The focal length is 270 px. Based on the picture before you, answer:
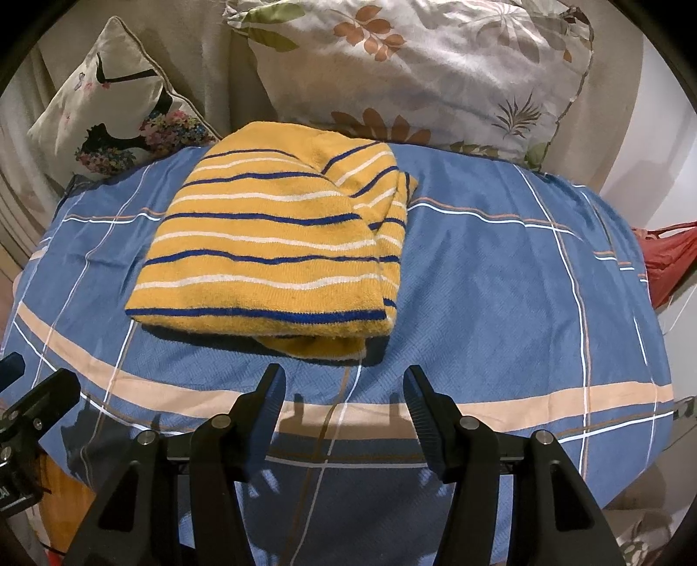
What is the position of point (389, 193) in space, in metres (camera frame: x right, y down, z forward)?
(0.038, -0.092, 0.222)

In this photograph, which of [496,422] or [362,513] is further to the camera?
[496,422]

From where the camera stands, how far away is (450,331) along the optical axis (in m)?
0.21

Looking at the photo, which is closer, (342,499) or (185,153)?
(342,499)

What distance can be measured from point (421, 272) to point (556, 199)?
0.942ft

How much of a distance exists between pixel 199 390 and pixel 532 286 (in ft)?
1.03

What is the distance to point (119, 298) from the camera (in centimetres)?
21.9

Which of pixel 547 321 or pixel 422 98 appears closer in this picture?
pixel 547 321

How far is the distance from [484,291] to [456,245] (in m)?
0.05

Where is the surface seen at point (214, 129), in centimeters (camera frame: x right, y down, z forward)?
(-24.1, -30.9, 37.6)

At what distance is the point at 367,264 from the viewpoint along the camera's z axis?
172 millimetres

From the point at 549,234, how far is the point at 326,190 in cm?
26.9

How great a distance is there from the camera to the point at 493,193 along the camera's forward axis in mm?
288

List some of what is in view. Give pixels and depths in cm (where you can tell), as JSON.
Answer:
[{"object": "cover", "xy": [522, 283], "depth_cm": 22.3}, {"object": "garment", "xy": [279, 252], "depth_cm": 18.3}, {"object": "red bag", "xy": [666, 265]}]

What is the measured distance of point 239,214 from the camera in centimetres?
19.8

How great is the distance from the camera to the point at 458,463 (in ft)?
0.20

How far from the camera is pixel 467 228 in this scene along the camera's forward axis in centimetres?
25.5

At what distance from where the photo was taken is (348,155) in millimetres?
236
